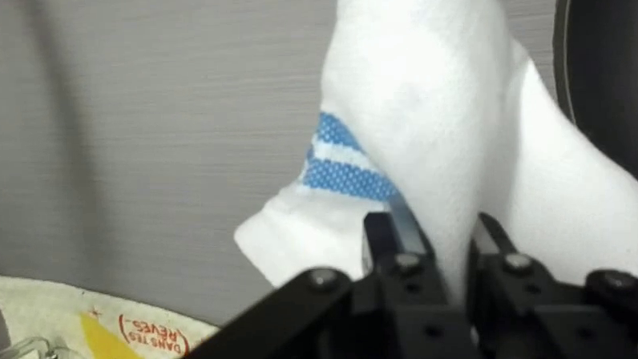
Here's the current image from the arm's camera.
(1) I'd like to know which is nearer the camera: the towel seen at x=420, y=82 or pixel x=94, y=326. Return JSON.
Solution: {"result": "towel seen at x=420, y=82"}
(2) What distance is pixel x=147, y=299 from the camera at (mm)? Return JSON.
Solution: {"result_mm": 609}
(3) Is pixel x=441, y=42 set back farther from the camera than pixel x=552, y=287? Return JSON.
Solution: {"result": true}
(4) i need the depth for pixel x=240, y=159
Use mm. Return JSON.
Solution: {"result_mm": 491}
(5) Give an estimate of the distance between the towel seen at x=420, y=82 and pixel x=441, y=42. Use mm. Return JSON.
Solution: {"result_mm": 12}
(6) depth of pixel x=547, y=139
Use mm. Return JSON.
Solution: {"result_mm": 171}
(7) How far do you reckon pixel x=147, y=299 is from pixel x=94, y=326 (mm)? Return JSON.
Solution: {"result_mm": 90}
